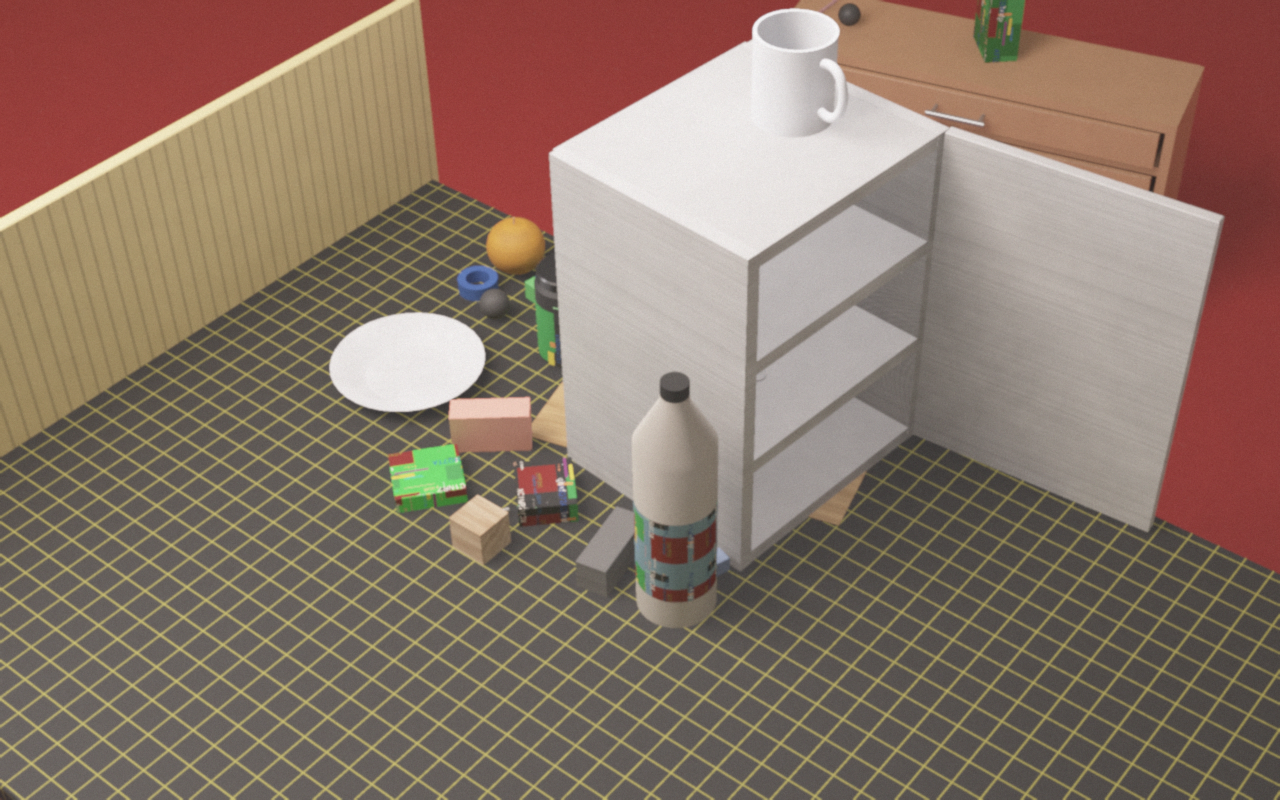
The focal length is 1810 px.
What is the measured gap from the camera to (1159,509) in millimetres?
3051

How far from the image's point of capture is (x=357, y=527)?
207.4cm

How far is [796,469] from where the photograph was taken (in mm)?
2108

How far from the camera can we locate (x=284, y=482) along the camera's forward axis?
2134 millimetres

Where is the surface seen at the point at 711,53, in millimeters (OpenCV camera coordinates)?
(168, -812, 4232)

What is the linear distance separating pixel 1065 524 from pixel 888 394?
0.850ft

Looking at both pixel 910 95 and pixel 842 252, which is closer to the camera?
pixel 842 252

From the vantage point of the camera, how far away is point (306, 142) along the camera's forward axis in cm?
237.7

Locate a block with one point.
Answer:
[607, 554]

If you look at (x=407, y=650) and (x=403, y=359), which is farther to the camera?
(x=403, y=359)

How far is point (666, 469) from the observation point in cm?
179.7

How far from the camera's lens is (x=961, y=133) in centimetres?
189.4

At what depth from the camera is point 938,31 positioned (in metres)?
3.374

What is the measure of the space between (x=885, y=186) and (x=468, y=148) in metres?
2.082

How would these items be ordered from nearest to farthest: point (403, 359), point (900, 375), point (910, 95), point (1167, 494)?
point (900, 375)
point (403, 359)
point (1167, 494)
point (910, 95)

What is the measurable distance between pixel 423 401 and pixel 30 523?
0.481 meters

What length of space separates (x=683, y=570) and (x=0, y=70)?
9.726 ft

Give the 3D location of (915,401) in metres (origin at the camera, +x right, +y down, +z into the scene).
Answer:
(0.327, 0.002, 2.141)
